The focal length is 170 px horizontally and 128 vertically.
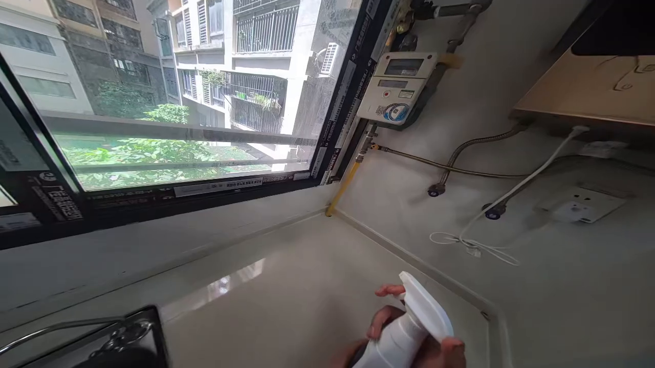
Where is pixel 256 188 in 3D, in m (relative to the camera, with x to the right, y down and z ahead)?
(-0.258, 0.019, 0.569)

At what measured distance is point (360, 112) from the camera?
1.654ft

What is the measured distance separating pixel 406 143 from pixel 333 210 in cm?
54.3

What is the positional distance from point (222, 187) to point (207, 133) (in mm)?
196

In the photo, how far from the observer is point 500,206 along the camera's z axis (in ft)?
1.579

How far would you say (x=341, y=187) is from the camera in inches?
33.05

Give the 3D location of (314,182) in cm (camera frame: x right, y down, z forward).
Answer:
(-7.9, -0.7, 71.9)

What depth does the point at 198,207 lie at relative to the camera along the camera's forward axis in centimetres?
43.8

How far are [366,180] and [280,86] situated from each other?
489.5 cm

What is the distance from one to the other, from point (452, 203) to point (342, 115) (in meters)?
0.555

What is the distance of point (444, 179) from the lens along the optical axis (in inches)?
21.24

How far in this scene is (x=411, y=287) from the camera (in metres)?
0.229

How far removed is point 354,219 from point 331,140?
49.1 centimetres

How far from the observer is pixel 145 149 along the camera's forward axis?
4370mm

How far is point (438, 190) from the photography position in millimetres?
562

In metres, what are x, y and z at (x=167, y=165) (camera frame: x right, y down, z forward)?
(-4.835, -0.714, 4.877)

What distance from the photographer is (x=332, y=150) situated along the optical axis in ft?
2.160
